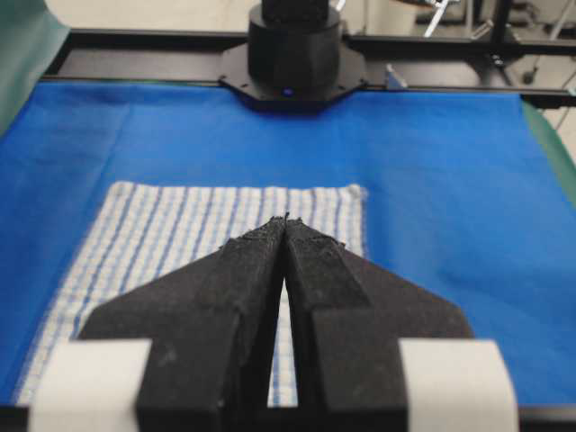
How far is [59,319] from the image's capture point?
100 millimetres
